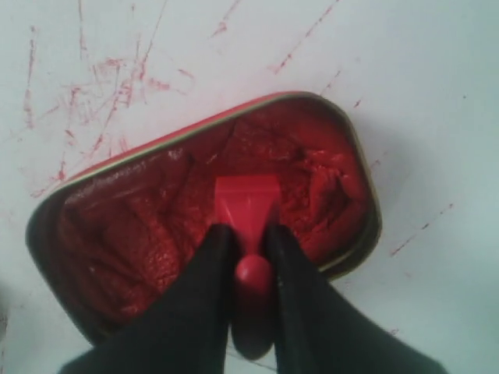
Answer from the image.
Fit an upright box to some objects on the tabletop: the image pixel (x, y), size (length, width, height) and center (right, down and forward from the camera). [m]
1. red rectangular container: [42, 242]; [0.137, 0.080, 0.021]; [-0.015, 0.011, 0.158] m

